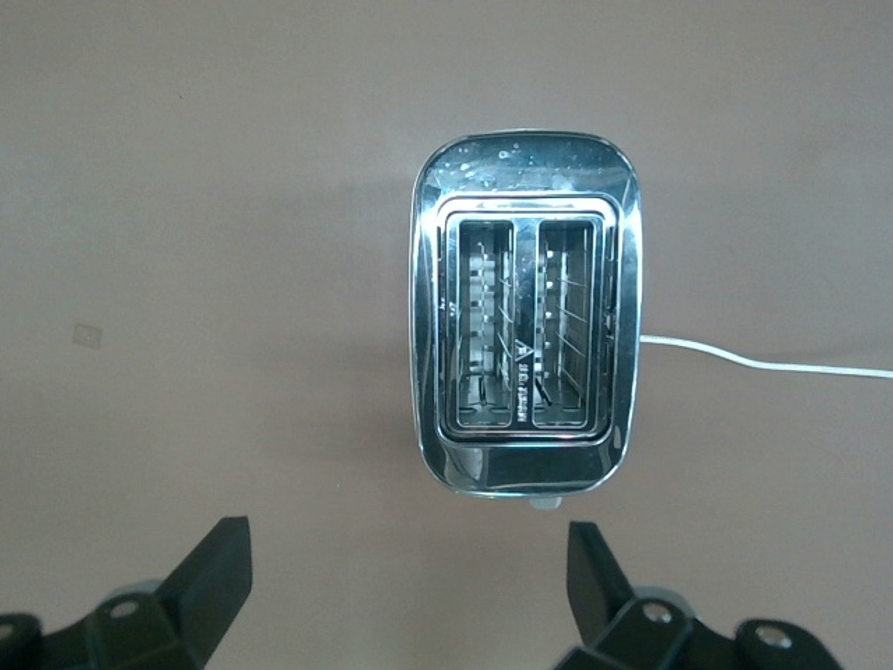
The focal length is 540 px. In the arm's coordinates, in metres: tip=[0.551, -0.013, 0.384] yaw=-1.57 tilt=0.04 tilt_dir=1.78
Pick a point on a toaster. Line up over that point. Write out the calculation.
Toaster: pixel (522, 314)
Spot straight below the gripper: (442, 386)
Offset right in the picture ≈ 0.055 m
Offset up in the picture ≈ 0.049 m
Picture right, in the arm's axes = (cos(yaw), sin(yaw)) = (cos(-1.57), sin(-1.57)) = (0.001, -1.000)
Picture up, in the arm's axes = (-sin(yaw), cos(yaw)) = (1.000, 0.001)
Move = offset right × picture right + offset up × picture up = 0.055 × (0.001, -1.000) + 0.049 × (1.000, 0.001) = (0.049, -0.055) m
Goal = tip + move = (0.551, -0.013) + (0.049, -0.055) = (0.600, -0.068) m
Distance to move = √(0.049² + (-0.055)²) = 0.074 m
Lined up before moving (within 0.02 m)? 0.074 ≥ 0.02, so no
